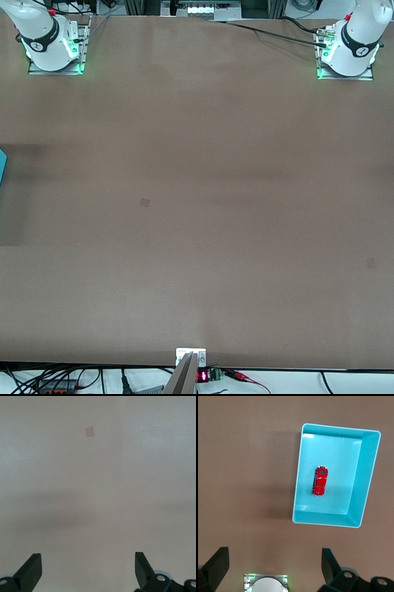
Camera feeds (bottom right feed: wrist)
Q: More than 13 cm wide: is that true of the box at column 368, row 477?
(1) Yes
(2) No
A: (1) Yes
